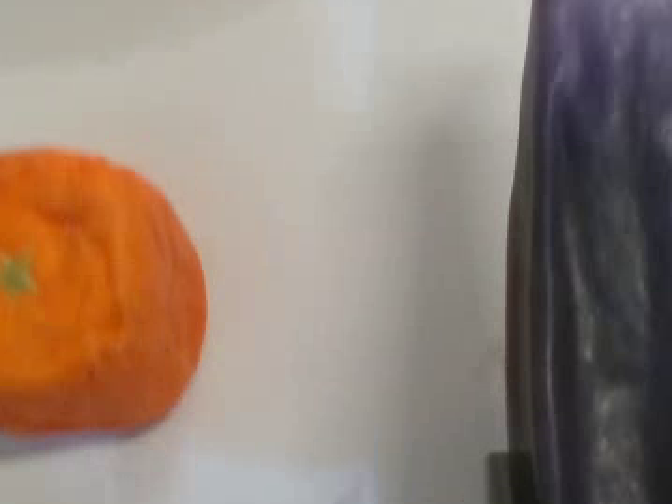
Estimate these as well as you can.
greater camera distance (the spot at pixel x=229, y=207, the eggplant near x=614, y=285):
the spot at pixel x=229, y=207
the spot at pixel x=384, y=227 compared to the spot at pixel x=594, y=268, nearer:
the spot at pixel x=594, y=268
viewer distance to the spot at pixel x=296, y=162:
0.292 metres
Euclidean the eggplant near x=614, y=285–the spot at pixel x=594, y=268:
0.004 metres
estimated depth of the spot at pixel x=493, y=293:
0.281 metres
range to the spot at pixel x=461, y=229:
0.286 metres
